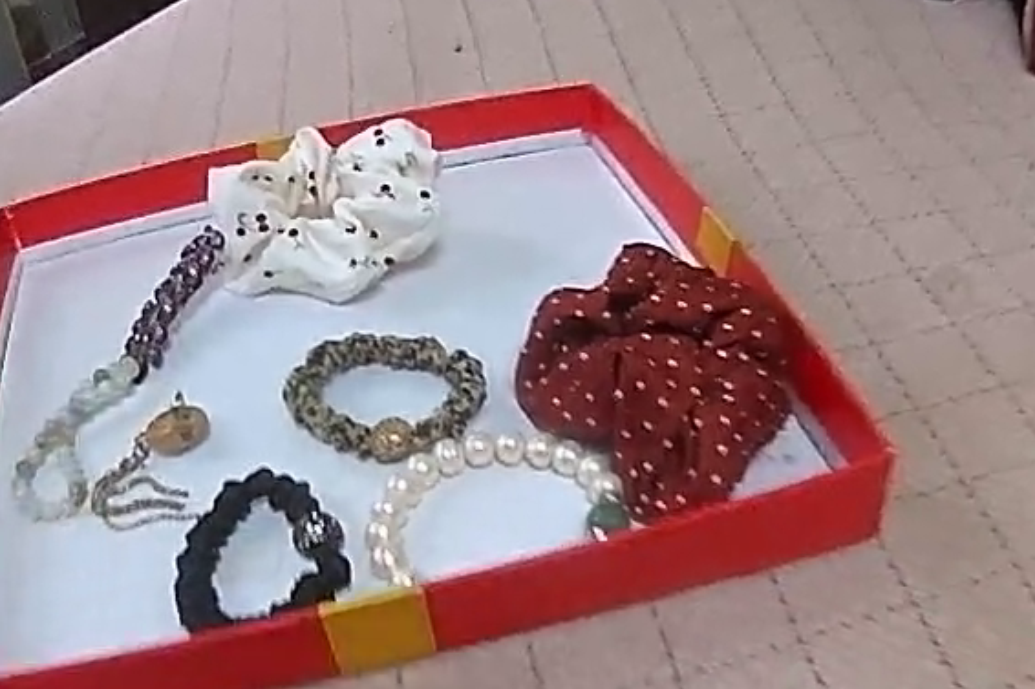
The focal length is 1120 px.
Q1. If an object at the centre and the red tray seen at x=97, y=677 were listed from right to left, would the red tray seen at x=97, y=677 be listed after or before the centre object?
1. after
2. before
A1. 1

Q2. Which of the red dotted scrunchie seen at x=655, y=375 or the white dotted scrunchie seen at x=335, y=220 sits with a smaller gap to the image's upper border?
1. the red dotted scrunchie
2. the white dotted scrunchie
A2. 2

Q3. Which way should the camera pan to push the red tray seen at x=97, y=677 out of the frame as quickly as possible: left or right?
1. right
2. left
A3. 1

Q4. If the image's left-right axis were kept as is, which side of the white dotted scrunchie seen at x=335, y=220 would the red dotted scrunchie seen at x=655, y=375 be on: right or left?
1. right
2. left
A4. 1

